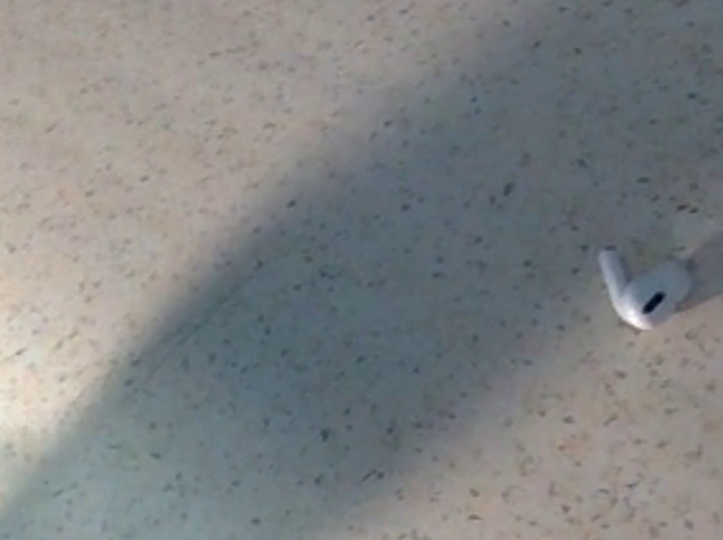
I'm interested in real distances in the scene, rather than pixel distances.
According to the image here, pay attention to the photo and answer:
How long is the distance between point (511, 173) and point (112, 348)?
0.624 feet

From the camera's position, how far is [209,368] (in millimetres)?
389

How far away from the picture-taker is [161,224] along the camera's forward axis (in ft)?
1.430

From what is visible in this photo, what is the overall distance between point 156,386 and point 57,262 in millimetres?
102

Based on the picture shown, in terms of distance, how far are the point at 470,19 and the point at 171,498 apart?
8.37 inches

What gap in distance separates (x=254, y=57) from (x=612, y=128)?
7.02 inches

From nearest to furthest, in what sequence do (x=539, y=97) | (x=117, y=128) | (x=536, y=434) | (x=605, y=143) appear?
(x=536, y=434) < (x=605, y=143) < (x=539, y=97) < (x=117, y=128)

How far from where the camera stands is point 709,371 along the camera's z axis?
27.6 centimetres

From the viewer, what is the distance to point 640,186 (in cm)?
30.9

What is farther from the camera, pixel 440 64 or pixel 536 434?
pixel 440 64

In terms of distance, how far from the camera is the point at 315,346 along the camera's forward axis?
36.2cm

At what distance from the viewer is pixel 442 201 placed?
352 millimetres

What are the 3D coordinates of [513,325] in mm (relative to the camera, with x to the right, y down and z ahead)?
(49, 18, 318)

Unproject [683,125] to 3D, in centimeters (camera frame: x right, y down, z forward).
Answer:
(10.1, -4.5, 30.8)

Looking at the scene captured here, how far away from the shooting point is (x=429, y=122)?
14.51 inches

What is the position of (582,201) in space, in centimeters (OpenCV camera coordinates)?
(7.1, -2.2, 31.9)

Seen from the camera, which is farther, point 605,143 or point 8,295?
point 8,295

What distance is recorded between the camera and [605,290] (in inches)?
11.94

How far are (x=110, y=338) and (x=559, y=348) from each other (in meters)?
0.209

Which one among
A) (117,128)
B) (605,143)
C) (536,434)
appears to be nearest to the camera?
(536,434)

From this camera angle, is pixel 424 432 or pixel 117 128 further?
pixel 117 128

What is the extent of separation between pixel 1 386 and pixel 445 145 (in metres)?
0.240

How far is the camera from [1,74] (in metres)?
0.556
